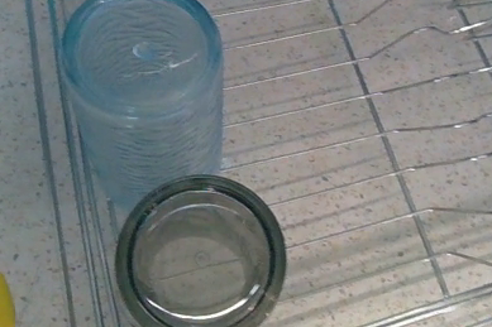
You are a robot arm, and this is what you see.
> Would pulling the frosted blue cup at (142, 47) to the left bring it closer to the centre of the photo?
no
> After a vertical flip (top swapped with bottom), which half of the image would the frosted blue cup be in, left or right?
left
